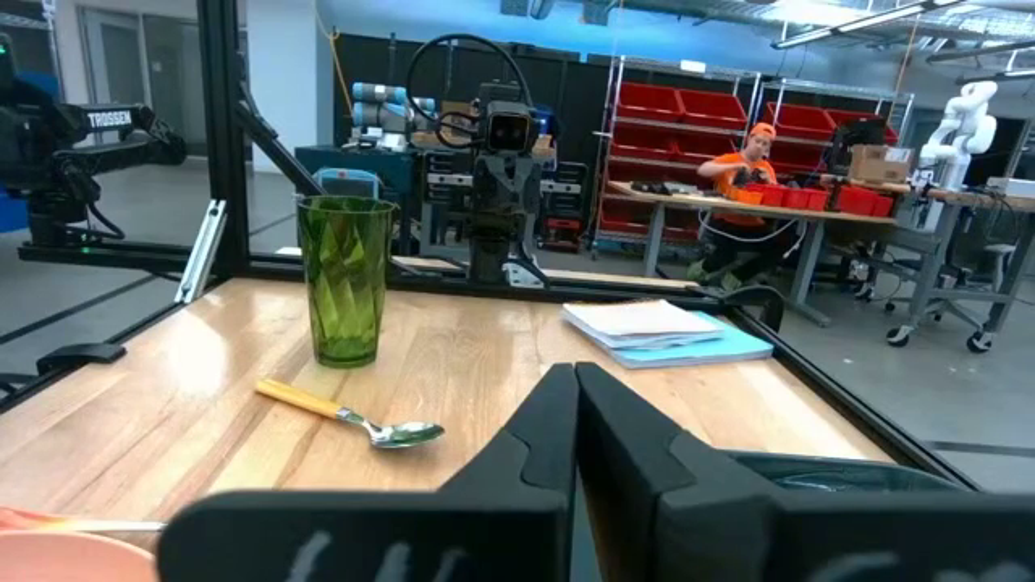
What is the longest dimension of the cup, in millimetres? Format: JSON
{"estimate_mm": 167}
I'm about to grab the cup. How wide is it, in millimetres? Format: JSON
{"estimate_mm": 72}
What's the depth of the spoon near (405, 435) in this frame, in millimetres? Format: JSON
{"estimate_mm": 391}
